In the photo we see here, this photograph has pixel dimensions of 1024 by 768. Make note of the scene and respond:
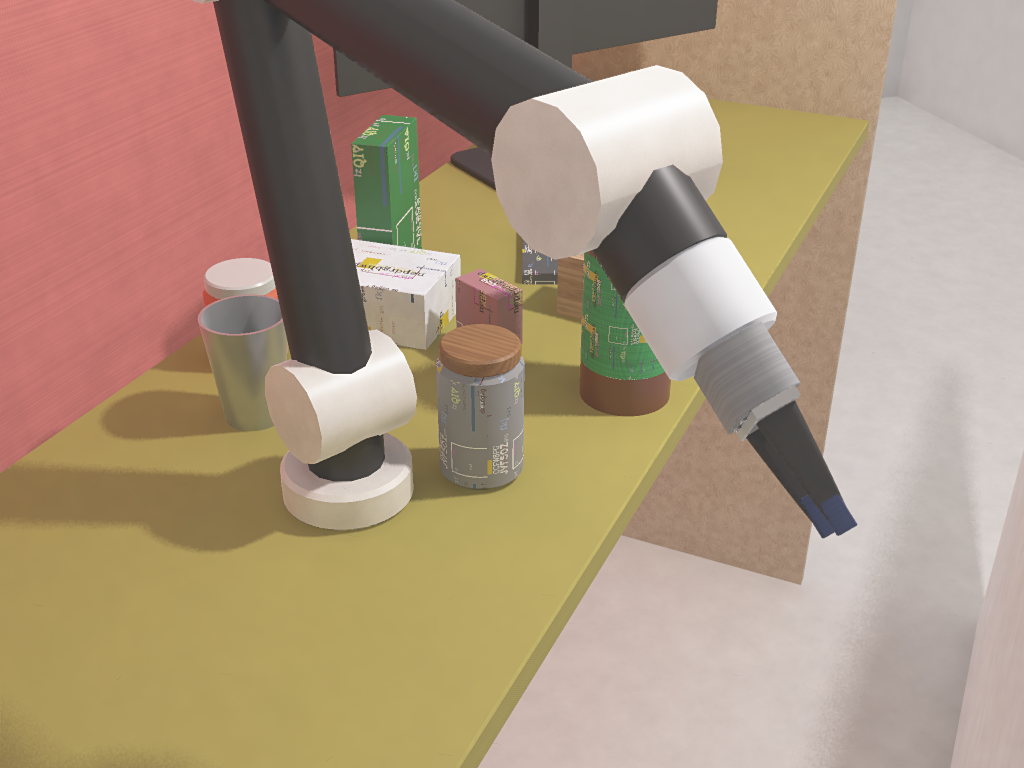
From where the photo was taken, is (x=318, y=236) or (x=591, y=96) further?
(x=318, y=236)

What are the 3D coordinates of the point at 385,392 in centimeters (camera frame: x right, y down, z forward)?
(-10.0, 0.7, 95.0)

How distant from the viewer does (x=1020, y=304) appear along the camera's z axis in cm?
338.8

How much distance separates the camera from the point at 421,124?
1.976 metres

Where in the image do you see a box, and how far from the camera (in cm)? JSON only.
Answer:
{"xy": [388, 182], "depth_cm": 127.9}

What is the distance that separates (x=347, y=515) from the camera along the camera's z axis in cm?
96.7

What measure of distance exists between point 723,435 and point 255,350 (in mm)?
1363

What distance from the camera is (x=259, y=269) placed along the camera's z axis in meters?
1.184

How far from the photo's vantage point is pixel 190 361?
1.217 m

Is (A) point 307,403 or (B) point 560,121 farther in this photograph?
(A) point 307,403

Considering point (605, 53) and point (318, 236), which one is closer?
point (318, 236)

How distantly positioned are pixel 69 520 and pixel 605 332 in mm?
489

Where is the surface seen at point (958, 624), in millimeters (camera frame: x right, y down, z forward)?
(839, 452, 2252)

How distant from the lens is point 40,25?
1.200 m

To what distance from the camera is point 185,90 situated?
4.664 ft

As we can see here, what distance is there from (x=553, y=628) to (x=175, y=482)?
365 millimetres

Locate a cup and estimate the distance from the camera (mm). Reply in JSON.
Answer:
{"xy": [243, 354], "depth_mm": 1054}

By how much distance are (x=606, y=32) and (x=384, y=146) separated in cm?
54.0

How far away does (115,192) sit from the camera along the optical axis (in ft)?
4.431
